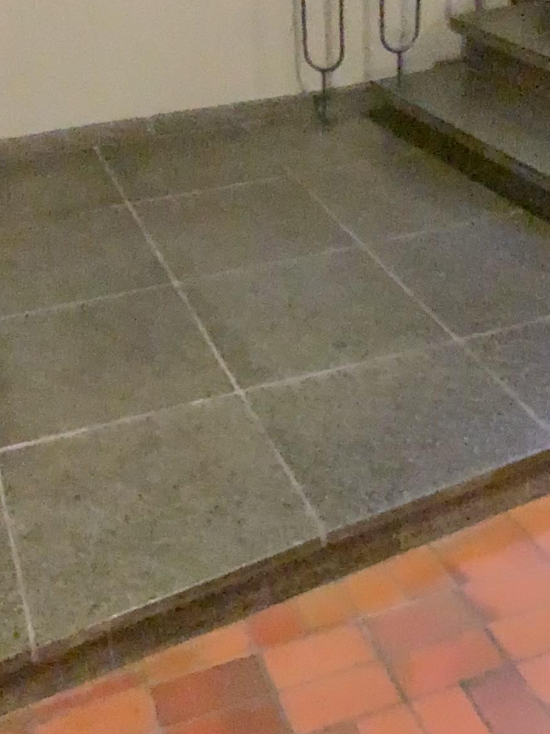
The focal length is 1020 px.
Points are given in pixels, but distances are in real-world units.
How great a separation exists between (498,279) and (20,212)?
4.98ft

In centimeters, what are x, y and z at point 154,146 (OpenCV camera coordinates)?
(-43, -78, 366)

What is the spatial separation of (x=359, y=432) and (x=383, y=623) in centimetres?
42

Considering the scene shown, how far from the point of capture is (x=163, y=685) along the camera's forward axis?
1795 mm

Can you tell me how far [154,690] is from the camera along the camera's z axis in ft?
5.86

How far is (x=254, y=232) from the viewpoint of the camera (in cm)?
303

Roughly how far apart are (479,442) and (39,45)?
2.23 meters

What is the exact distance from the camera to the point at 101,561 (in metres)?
1.86

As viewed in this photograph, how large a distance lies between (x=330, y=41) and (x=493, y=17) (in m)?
0.60

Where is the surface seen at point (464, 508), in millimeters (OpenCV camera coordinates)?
(384, 287, 2049)

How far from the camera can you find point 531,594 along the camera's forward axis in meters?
1.93

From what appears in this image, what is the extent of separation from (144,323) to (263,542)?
2.95 feet

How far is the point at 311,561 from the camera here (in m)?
1.93

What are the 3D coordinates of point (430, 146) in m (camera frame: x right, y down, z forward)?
(0.52, -0.74, 3.42)

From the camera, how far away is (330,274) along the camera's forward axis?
276 centimetres

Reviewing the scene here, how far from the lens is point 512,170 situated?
116 inches

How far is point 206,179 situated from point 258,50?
66cm

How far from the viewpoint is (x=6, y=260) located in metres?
2.96
